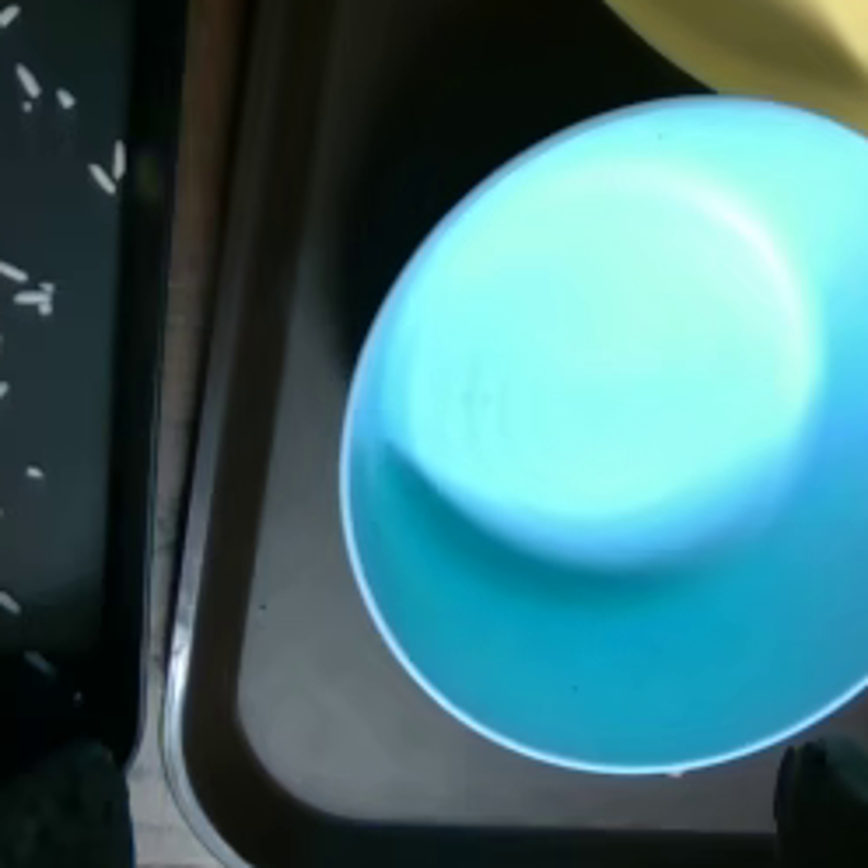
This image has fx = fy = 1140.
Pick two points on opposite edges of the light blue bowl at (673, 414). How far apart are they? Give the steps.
Real size ≈ 12.0 cm
Edge pixels: (516, 746), (829, 120)
Apparent size = √((829 - 516)² + (746 - 120)²) = 700 px
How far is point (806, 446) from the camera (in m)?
0.241
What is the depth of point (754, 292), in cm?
23.3
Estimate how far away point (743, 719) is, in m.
0.215
